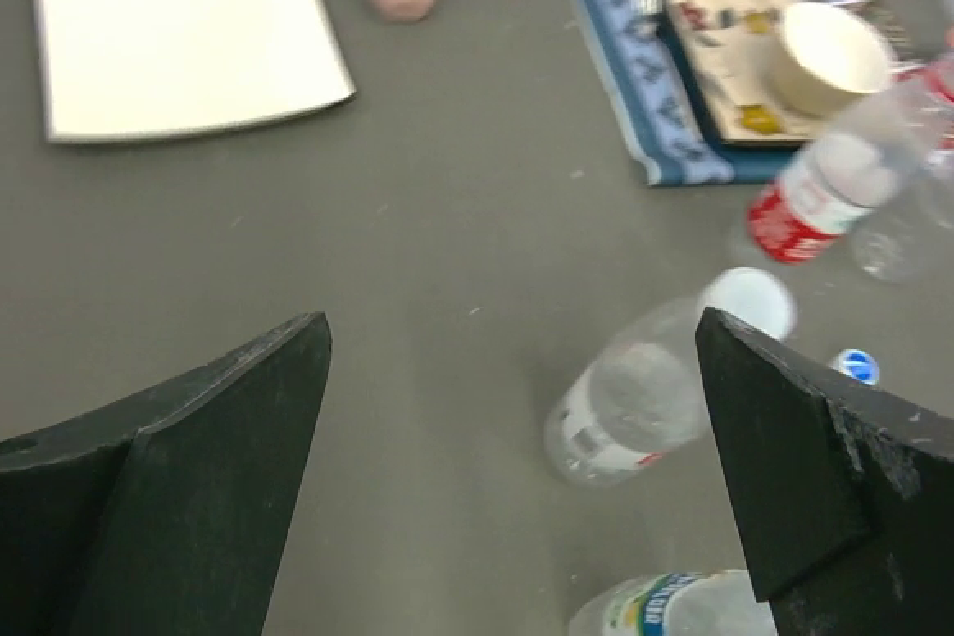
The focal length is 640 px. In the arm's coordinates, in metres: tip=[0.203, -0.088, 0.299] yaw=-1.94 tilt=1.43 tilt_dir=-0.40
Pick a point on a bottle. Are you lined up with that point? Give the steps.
Bottle: pixel (635, 407)
Where the gripper would land if it went straight down: (407, 520)
Offset right in the image ≈ 0.094 m
Offset up in the image ≈ 0.033 m
Image right, in the arm's axes = (cos(yaw), sin(yaw)) = (cos(-1.94), sin(-1.94)) = (-0.361, -0.933)
Image up, in the arm's axes = (-sin(yaw), cos(yaw)) = (0.933, -0.361)
Move = offset right × image right + offset up × image up = 0.094 × (-0.361, -0.933) + 0.033 × (0.933, -0.361) = (-0.003, -0.100) m
Goal = tip + move = (0.203, -0.088) + (-0.003, -0.100) = (0.200, -0.188) m
Distance to move = √((-0.003)² + (-0.100)²) = 0.100 m
Lined up (within 0.02 m)? 0.100 ≥ 0.02, so no
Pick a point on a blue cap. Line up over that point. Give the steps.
Blue cap: pixel (853, 361)
Where the gripper would land if it went straight down: (407, 520)
Offset right in the image ≈ 0.336 m
Offset up in the image ≈ 0.126 m
Image right, in the arm's axes = (cos(yaw), sin(yaw)) = (cos(-1.94), sin(-1.94)) = (-0.361, -0.933)
Image up, in the arm's axes = (-sin(yaw), cos(yaw)) = (0.933, -0.361)
Move = offset right × image right + offset up × image up = 0.336 × (-0.361, -0.933) + 0.126 × (0.933, -0.361) = (-0.004, -0.359) m
Goal = tip + move = (0.203, -0.088) + (-0.004, -0.359) = (0.199, -0.447) m
Distance to move = √((-0.004)² + (-0.359)²) = 0.359 m
Lined up before the move (within 0.02 m)? 0.359 ≥ 0.02, so no
